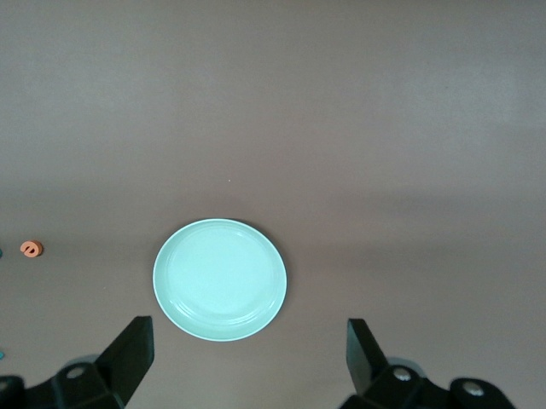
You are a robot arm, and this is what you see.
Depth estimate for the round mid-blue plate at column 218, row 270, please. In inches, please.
19.9
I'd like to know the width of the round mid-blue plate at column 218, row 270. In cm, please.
19.8
